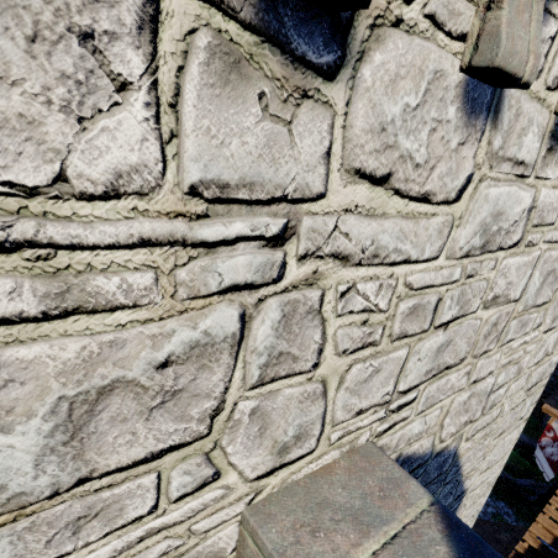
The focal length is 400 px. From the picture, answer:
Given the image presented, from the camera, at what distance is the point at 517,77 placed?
1552mm

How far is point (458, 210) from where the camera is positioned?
1969 mm

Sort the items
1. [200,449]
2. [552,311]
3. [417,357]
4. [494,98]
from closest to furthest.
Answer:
[200,449] → [494,98] → [417,357] → [552,311]

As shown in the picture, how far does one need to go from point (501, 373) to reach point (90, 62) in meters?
3.86

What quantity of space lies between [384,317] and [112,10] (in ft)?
5.08

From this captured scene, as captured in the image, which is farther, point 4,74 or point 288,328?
point 288,328

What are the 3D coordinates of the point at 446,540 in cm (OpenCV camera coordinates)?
(84, 131, 179)

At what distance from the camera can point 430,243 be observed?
1934 mm

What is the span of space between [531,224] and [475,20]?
155 cm

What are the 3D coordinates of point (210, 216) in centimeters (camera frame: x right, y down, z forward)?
(-19, -18, 121)

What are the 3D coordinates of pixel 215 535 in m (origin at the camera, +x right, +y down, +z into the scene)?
(-0.30, 1.23, 1.82)

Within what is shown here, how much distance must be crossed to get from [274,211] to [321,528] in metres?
1.52

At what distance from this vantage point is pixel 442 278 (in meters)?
2.14

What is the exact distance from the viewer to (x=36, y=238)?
3.24 ft

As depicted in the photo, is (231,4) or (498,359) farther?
(498,359)

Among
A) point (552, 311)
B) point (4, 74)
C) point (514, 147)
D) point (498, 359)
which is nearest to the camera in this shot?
point (4, 74)

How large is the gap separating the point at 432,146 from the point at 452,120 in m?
0.14

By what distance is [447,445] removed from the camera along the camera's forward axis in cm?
339

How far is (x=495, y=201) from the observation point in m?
2.16

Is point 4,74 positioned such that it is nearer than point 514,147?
Yes

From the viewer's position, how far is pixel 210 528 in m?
1.78

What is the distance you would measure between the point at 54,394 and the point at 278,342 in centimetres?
75

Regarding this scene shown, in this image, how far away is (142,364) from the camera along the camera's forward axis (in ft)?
4.14
